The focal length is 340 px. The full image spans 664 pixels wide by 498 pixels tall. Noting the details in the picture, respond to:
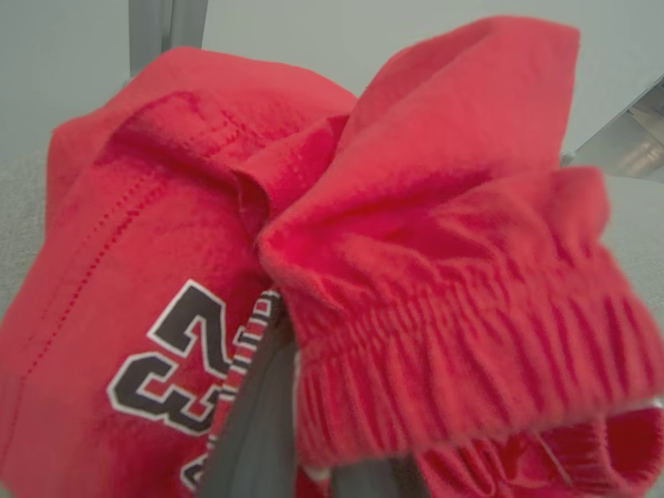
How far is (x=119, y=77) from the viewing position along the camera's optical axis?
0.366 meters

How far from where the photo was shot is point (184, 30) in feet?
1.169

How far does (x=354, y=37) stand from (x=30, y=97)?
39.5cm

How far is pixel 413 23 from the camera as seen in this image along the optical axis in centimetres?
45.2

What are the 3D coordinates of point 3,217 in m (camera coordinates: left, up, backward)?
(0.126, 0.012, -0.116)

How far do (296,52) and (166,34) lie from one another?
6.14 inches

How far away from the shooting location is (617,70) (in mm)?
677

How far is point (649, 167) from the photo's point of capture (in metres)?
2.091

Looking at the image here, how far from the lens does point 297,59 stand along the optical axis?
0.434 m

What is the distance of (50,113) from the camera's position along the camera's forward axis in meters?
0.365

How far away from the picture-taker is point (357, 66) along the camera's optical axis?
0.475m

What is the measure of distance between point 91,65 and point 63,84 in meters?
0.042

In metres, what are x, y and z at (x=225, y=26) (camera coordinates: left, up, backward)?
(0.121, 0.253, -0.369)

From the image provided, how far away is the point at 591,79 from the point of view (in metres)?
0.674

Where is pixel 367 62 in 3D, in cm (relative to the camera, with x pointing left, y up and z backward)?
(-4.9, 26.0, -47.5)
